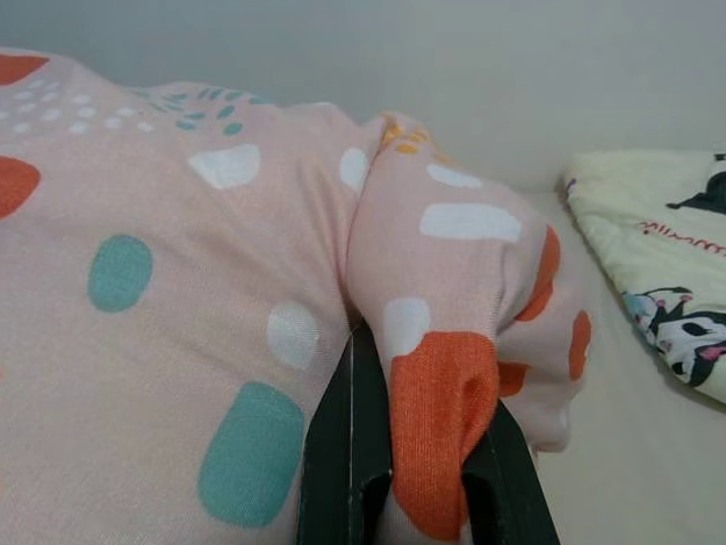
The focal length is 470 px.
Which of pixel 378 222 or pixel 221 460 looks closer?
pixel 221 460

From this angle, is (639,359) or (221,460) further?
(639,359)

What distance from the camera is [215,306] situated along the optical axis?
0.095 metres

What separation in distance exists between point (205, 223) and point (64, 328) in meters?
0.035

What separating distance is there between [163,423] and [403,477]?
4.3 cm

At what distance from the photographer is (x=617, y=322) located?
632mm

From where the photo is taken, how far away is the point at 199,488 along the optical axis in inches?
2.92

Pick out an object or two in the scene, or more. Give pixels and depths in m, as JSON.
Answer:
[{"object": "pillow", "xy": [436, 446], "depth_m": 0.065}]

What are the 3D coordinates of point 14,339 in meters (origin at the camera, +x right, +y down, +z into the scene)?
(-0.062, 0.012, 0.082)

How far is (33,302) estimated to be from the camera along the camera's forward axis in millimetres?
86

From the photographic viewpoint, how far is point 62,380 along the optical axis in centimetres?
8.0

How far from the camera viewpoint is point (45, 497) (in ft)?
0.232

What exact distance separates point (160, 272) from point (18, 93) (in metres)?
0.082

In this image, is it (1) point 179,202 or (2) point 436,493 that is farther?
(1) point 179,202

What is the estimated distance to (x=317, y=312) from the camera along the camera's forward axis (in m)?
0.101

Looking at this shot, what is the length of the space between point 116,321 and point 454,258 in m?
0.066

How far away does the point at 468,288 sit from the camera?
84 millimetres

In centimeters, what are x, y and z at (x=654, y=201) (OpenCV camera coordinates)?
(50.4, -12.3, 80.6)
